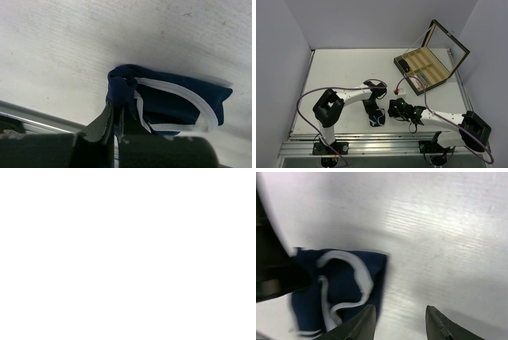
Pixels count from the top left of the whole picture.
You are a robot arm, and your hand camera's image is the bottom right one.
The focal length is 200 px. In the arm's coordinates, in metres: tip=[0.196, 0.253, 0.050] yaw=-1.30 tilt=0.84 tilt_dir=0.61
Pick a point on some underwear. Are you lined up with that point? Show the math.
Underwear: at (342, 287)
Going straight down, the gripper lands at: (414, 297)
Error right in the image ~ -0.075 m
Error up in the image ~ 0.008 m
Image right, in the arm's axes = (cos(yaw), sin(yaw)) = (cos(-1.30), sin(-1.30)) = (0.267, -0.964)
Image up, in the arm's axes = (-sin(yaw), cos(yaw)) = (0.964, 0.267)
Move = error right * image right + error up * image up = -0.075 * (0.267, -0.964) + 0.008 * (0.964, 0.267) = (-0.012, 0.074) m
New position = tip + move = (0.196, 0.253) + (-0.012, 0.074) = (0.184, 0.327) m
Distance to move = sqrt((-0.012)**2 + 0.074**2) = 0.075 m
Lined up (within 0.02 m)? 0.075 >= 0.02, so no
